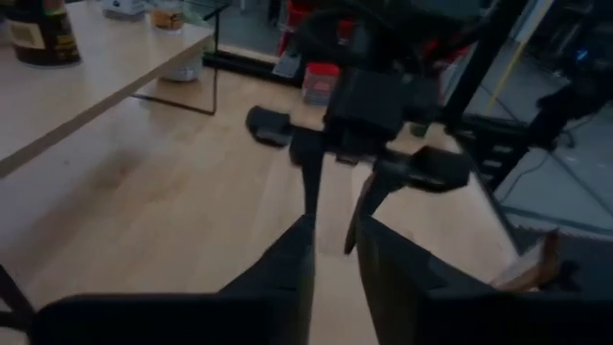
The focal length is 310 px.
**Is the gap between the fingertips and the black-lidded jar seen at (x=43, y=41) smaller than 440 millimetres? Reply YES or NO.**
YES.

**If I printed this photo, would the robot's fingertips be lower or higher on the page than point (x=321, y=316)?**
Higher.

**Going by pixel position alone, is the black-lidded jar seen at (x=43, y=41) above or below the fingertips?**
Above.

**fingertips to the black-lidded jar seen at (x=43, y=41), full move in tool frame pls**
Left: 244 millimetres, up: 74 millimetres, forward: 197 millimetres.

